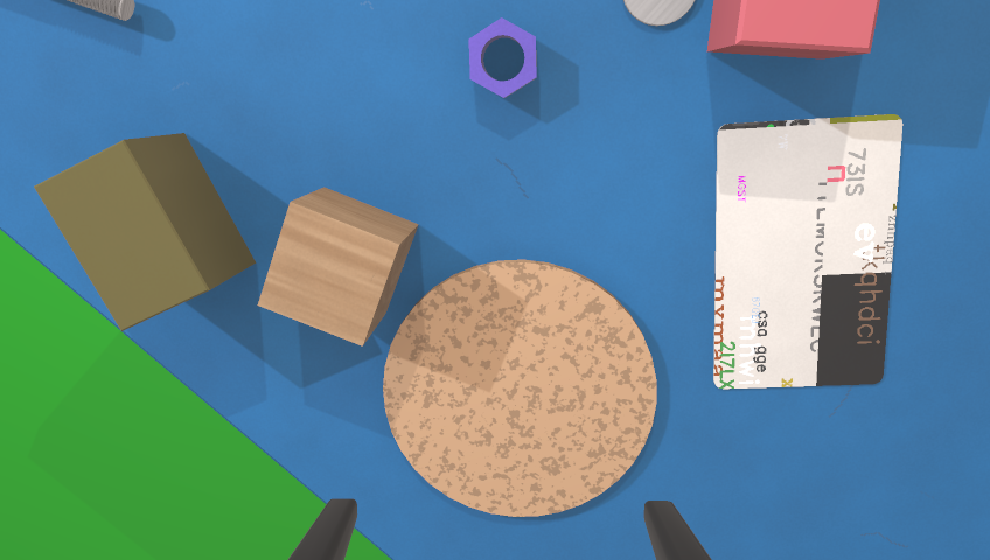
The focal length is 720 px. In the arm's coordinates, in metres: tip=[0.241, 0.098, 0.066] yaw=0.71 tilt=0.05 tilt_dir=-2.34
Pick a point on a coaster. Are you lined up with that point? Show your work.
Coaster: pixel (520, 389)
Spot straight below the gripper: (512, 386)
Error right in the picture ≈ 0.002 m
Error up in the picture ≈ -0.001 m
Picture right, in the arm's axes = (cos(yaw), sin(yaw)) = (cos(0.71), sin(0.71)) = (0.758, 0.652)
Picture up, in the arm's axes = (-sin(yaw), cos(yaw)) = (-0.652, 0.758)
Move = error right × picture right + error up × picture up = 0.002 × (0.758, 0.652) + (-0.001) × (-0.652, 0.758) = (0.002, 0.001) m
New position = tip + move = (0.241, 0.098) + (0.002, 0.001) = (0.243, 0.099) m
Length of the move = √(0.002² + 0.001²) = 0.002 m
Lined up (within 0.02 m)? 0.002 < 0.02, so yes
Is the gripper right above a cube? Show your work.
Cube: pixel (336, 264)
Spot straight below the gripper: (512, 386)
Error right in the picture ≈ -0.048 m
Error up in the picture ≈ 0.048 m
Picture right, in the arm's axes = (cos(yaw), sin(yaw)) = (cos(0.71), sin(0.71)) = (0.758, 0.652)
Picture up, in the arm's axes = (-sin(yaw), cos(yaw)) = (-0.652, 0.758)
Move = error right × picture right + error up × picture up = -0.048 × (0.758, 0.652) + 0.048 × (-0.652, 0.758) = (-0.068, 0.005) m
New position = tip + move = (0.241, 0.098) + (-0.068, 0.005) = (0.173, 0.103) m
Length of the move = √((-0.068)² + 0.005²) = 0.068 m
Lined up (within 0.02 m)? 0.068 ≥ 0.02, so no
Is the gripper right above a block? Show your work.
Block: pixel (146, 225)
Spot straight below the gripper: (512, 386)
Error right in the picture ≈ -0.101 m
Error up in the picture ≈ 0.059 m
Picture right, in the arm's axes = (cos(yaw), sin(yaw)) = (cos(0.71), sin(0.71)) = (0.758, 0.652)
Picture up, in the arm's axes = (-sin(yaw), cos(yaw)) = (-0.652, 0.758)
Move = error right × picture right + error up × picture up = -0.101 × (0.758, 0.652) + 0.059 × (-0.652, 0.758) = (-0.115, -0.021) m
New position = tip + move = (0.241, 0.098) + (-0.115, -0.021) = (0.126, 0.077) m
Length of the move = √((-0.115)² + (-0.021)²) = 0.117 m
Lined up (within 0.02 m)? 0.117 ≥ 0.02, so no
